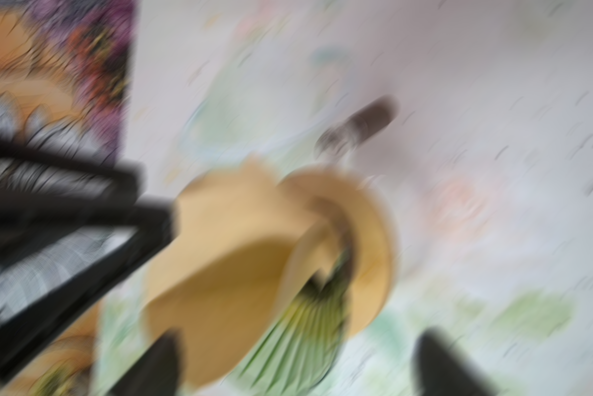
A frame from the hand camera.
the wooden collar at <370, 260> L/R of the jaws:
right
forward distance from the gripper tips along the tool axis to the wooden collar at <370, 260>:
3.1 inches
